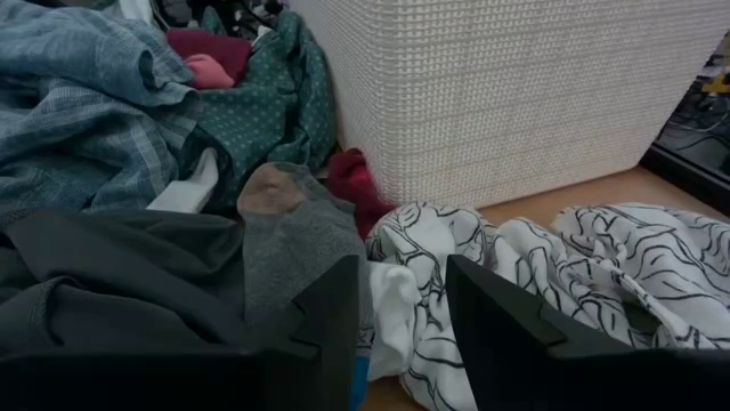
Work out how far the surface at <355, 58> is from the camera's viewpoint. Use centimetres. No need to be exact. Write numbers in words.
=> twenty-five centimetres
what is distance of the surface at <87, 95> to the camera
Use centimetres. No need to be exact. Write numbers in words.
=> twenty-three centimetres
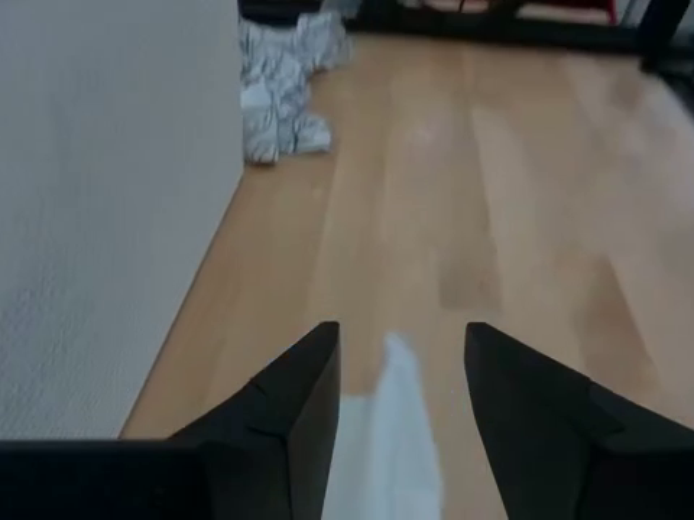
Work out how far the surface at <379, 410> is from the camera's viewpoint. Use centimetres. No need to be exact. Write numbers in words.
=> twenty-four centimetres
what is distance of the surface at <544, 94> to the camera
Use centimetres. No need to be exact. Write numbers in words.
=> fifty-two centimetres
